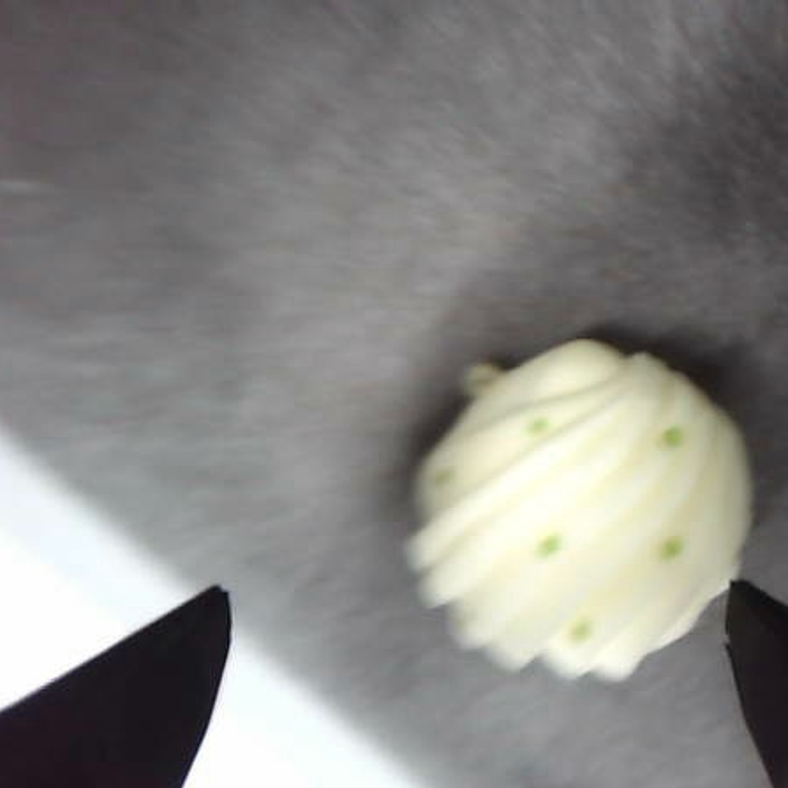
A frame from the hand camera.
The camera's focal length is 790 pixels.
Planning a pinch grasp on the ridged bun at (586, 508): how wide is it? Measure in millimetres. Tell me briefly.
The real width of the ridged bun at (586, 508) is roughly 55 mm.
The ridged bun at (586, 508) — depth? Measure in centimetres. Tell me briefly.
The ridged bun at (586, 508) is at a depth of 12.1 cm.
